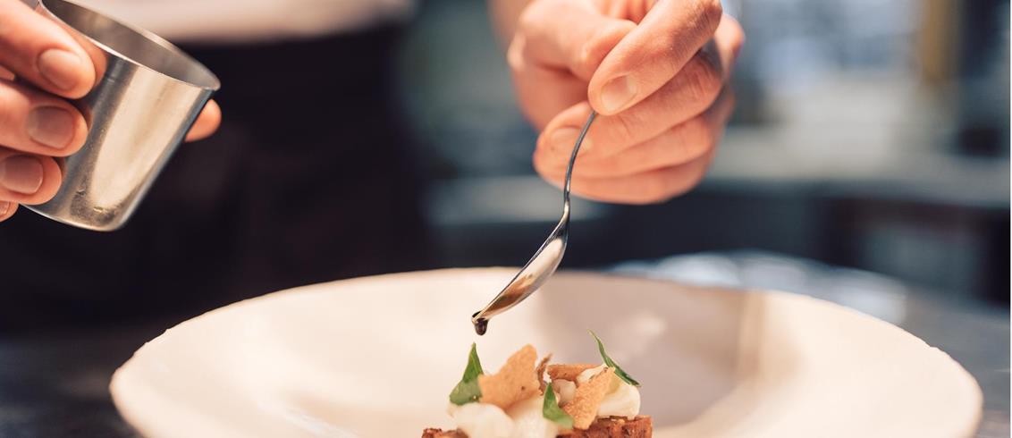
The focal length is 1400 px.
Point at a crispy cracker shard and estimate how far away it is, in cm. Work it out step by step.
Position in the image: (512, 381)
Endpoints: (482, 401), (536, 358)
Size in the image = √((536 − 482)² + (401 − 358)²) = 69 px
True size ≈ 2.5 cm
Distance from the camera = focal length × true size / size in the image = 1400 × 2.5 / 69 = 50.7 cm
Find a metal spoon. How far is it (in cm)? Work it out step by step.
Position in the image: (539, 258)
Endpoints: (483, 332), (596, 113)
Size in the image = √((596 − 483)² + (332 − 113)²) = 246 px
True size ≈ 9.7 cm
Distance from the camera = focal length × true size / size in the image = 1400 × 9.7 / 246 = 55.2 cm
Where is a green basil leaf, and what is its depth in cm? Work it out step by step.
Position in the image: (468, 381)
Endpoints: (461, 404), (476, 346)
Size in the image = √((476 − 461)² + (404 − 346)²) = 60 px
True size ≈ 2.1 cm
Distance from the camera = focal length × true size / size in the image = 1400 × 2.1 / 60 = 49.0 cm
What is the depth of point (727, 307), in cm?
60.9
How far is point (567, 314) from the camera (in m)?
0.628
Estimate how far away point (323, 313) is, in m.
0.603
